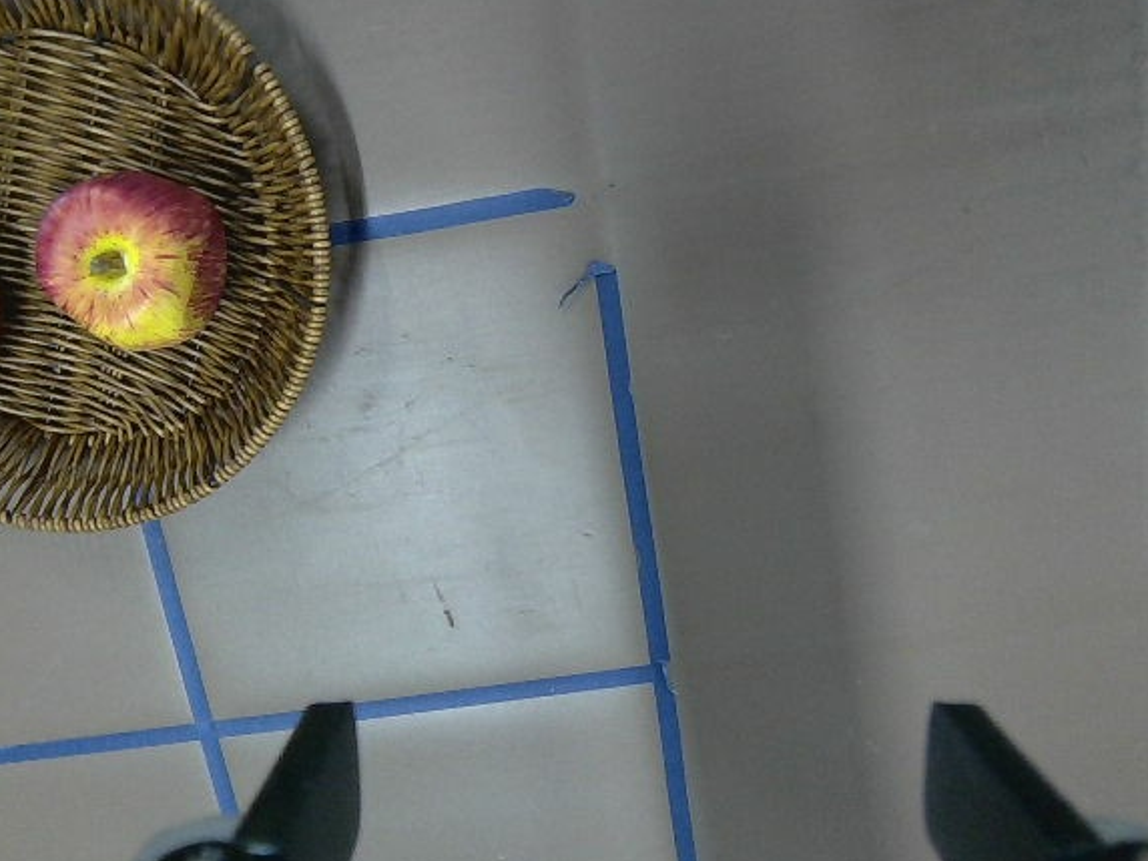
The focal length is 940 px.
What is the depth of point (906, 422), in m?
0.435
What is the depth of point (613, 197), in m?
0.408
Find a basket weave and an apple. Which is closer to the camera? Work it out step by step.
Basket weave: at (61, 63), depth ≈ 39.7 cm
Apple: at (131, 243), depth ≈ 35.4 cm
Depths: 35.4 < 39.7
Closer: apple
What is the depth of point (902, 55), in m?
0.389
